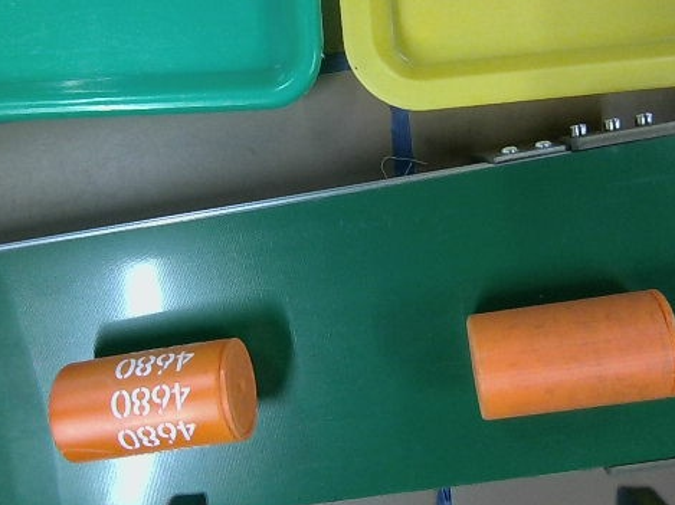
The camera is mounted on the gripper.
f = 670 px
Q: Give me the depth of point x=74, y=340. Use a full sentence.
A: Point x=74, y=340 is at a depth of 32.6 centimeters.
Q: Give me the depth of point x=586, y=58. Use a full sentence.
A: Point x=586, y=58 is at a depth of 32.6 centimeters.
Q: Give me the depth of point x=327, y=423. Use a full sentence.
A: Point x=327, y=423 is at a depth of 32.0 centimeters.
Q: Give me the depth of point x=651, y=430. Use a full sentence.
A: Point x=651, y=430 is at a depth of 30.7 centimeters.
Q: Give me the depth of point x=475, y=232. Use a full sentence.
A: Point x=475, y=232 is at a depth of 29.7 centimeters.
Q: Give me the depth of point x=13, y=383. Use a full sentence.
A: Point x=13, y=383 is at a depth of 33.2 centimeters.
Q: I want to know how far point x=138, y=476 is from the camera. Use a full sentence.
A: The camera's distance to point x=138, y=476 comes out to 33.6 centimeters.
